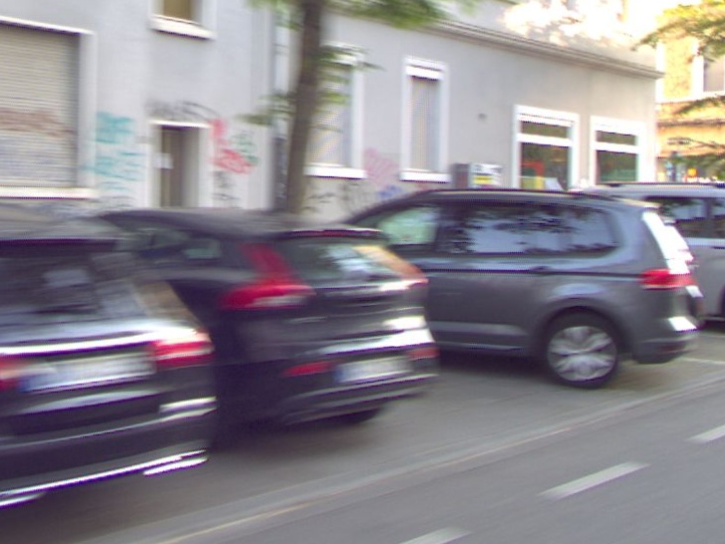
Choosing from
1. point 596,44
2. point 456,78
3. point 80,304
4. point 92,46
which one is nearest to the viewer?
point 80,304

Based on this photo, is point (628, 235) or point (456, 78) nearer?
point (628, 235)

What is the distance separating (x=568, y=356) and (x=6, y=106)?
22.5 feet

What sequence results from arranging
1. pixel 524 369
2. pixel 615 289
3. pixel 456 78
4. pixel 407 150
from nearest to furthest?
pixel 615 289 < pixel 524 369 < pixel 407 150 < pixel 456 78

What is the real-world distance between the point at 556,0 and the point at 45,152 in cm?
1350

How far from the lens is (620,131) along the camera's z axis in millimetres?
26133

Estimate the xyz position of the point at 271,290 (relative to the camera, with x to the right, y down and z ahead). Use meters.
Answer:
(-0.54, 0.11, 5.88)

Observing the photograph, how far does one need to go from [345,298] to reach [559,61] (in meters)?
17.3

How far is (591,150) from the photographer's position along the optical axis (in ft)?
77.5

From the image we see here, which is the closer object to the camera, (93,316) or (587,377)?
(93,316)

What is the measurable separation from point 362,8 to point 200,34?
539 centimetres

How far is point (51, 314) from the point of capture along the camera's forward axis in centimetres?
400

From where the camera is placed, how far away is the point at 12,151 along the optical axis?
1147cm

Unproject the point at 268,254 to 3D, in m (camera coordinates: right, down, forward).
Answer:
(-0.56, -0.10, 5.96)

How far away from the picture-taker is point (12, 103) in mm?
11457

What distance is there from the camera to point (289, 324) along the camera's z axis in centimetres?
584

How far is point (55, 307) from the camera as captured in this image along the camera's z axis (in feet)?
13.4

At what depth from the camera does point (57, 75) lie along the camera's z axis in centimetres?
1198

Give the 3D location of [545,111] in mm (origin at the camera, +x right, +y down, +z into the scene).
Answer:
(3648, -3246, 21852)

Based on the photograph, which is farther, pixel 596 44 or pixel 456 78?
pixel 596 44

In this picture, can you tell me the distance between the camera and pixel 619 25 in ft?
80.2

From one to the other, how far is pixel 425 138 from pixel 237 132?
5.06 meters

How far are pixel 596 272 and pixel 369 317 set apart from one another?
3.51m
